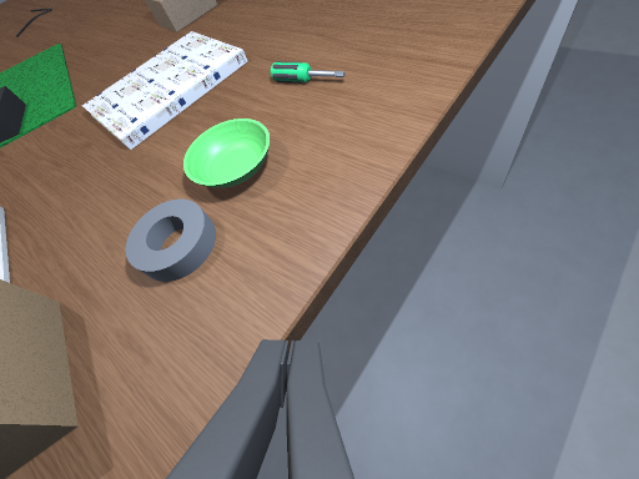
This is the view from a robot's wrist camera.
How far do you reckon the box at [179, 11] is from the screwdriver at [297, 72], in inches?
11.5 inches
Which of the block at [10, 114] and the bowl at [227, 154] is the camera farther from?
the block
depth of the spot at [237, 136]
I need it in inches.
12.1 inches
